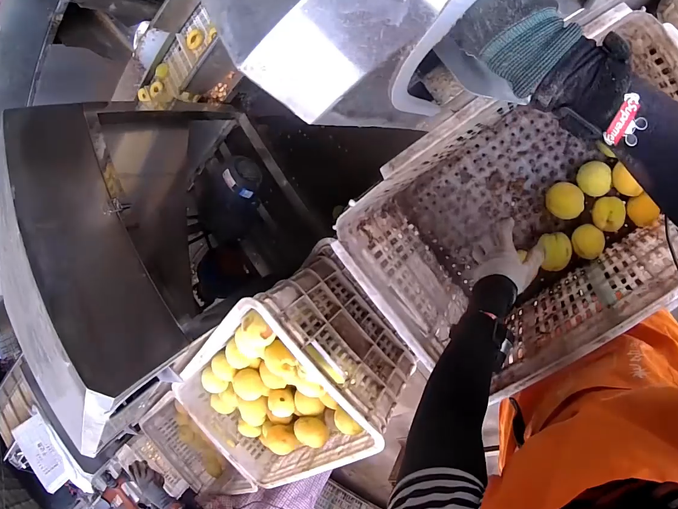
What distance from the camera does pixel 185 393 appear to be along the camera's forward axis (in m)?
0.913

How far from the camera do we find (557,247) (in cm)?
57.6

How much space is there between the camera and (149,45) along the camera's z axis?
1147 mm

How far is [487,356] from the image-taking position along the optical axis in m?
0.400

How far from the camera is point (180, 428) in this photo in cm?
122.8

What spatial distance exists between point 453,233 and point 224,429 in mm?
826

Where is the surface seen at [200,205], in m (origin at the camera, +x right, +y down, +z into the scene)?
(-0.493, -0.152, 1.229)

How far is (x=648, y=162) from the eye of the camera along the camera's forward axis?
17.2 cm

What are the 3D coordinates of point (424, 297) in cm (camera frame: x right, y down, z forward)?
(13.7, 7.0, 59.7)

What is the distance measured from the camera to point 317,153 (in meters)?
1.631

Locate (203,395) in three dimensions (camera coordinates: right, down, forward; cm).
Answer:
(-40.6, 38.3, 95.2)

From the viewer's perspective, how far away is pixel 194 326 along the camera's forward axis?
2.195ft

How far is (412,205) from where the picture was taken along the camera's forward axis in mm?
732
